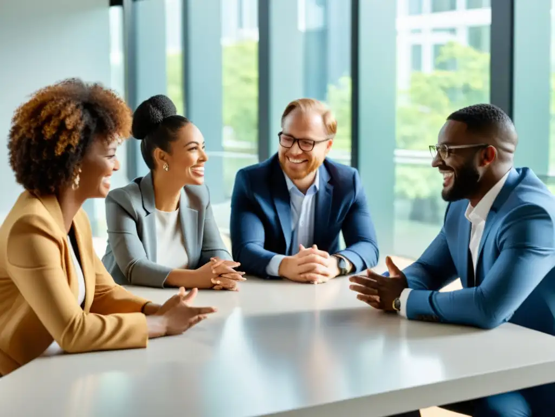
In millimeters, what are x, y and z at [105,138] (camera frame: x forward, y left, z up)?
(1771, 416, 169)

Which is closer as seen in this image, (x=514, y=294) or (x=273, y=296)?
(x=514, y=294)

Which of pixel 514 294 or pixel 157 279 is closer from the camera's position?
pixel 514 294

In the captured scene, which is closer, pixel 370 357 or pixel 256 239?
pixel 370 357

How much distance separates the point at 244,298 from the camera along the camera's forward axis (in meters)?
2.17

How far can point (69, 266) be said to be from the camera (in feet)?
5.62

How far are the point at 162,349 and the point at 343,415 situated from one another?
0.48m

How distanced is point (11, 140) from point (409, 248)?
441 cm

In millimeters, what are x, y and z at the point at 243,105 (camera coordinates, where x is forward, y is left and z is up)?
(7719, 358, 1085)

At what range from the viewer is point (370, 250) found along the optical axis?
2.71m

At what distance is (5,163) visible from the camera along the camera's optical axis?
769 centimetres

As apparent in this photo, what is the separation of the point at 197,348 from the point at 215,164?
6431 millimetres

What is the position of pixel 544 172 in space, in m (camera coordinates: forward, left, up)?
(4.29, -1.57, 0.21)

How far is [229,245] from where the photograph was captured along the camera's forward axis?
6.78 m

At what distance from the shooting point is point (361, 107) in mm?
4992

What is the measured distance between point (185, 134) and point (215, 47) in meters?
5.74

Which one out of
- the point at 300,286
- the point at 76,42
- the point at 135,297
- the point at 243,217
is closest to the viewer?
the point at 135,297

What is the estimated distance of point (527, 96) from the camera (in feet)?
11.8

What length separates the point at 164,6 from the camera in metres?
8.50

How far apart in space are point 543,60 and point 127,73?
5.97 metres

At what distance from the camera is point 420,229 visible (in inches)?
228

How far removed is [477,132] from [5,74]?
22.1 ft

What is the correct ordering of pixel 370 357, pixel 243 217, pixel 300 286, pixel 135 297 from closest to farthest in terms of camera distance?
pixel 370 357, pixel 135 297, pixel 300 286, pixel 243 217
